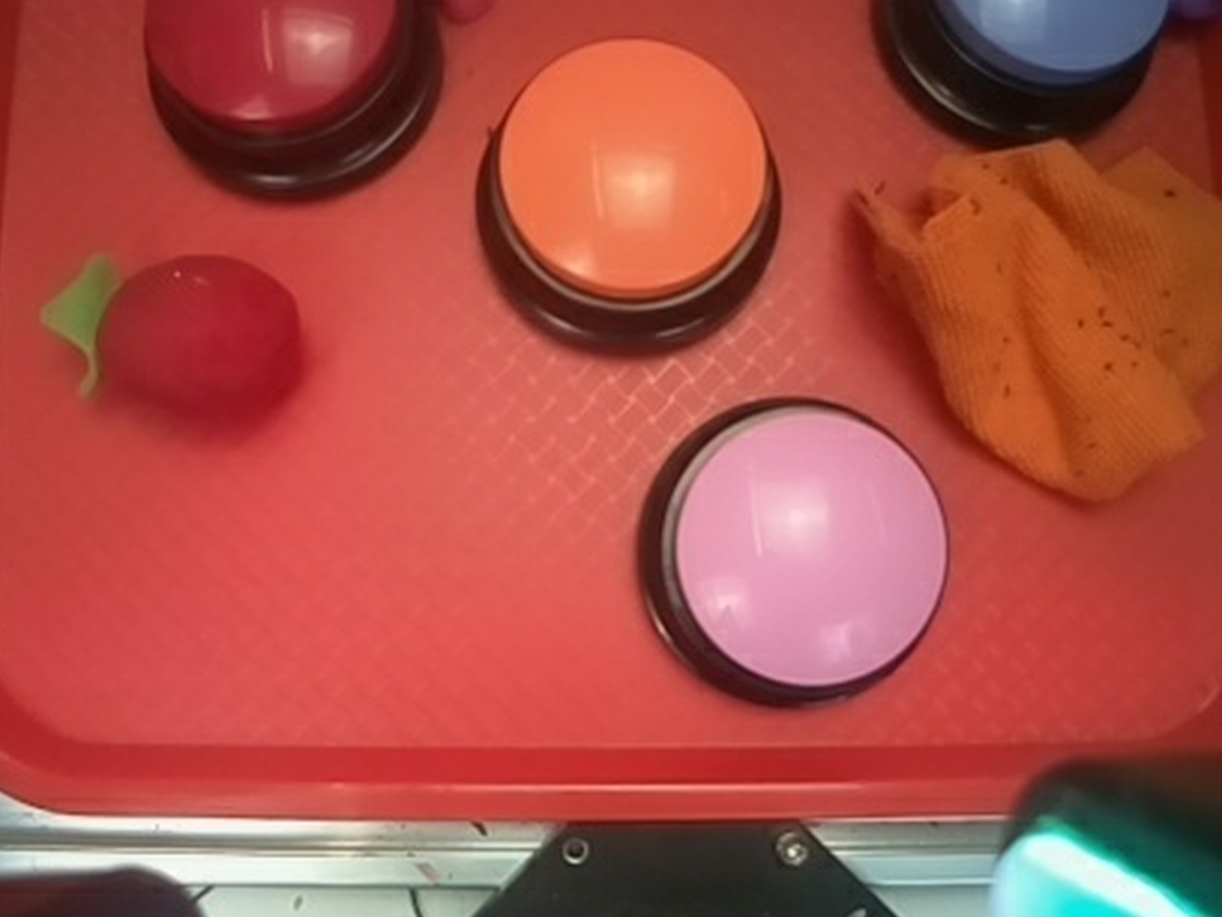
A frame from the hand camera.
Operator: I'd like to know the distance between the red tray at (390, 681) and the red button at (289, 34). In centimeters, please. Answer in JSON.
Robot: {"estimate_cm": 17.7}
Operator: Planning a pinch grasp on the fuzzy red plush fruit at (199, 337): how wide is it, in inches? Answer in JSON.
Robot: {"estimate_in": 1.5}
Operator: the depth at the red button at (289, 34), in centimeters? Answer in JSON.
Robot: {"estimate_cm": 25.6}
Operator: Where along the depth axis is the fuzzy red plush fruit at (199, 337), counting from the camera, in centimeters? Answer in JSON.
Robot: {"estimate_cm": 24.4}
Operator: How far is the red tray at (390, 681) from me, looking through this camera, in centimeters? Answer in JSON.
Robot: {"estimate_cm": 27.9}
